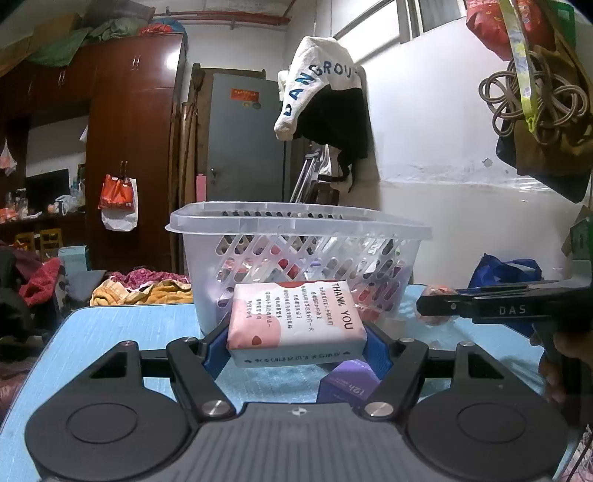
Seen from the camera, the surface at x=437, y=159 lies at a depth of 87.4 cm.
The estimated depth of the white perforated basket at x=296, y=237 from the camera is 25.1 cm.
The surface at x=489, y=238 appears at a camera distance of 69.6 cm.
